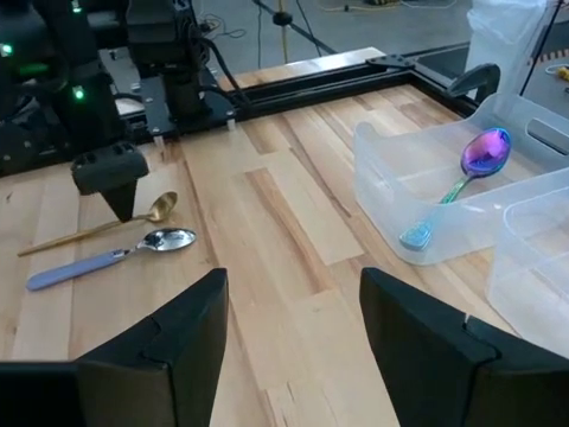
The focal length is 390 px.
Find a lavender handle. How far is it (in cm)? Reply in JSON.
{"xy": [72, 271], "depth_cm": 37.0}
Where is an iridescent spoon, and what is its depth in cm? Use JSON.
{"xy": [486, 152], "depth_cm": 40.1}
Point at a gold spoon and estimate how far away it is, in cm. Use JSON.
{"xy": [162, 206], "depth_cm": 42.3}
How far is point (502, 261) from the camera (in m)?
0.295
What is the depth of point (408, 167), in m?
0.449
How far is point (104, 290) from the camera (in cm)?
35.7
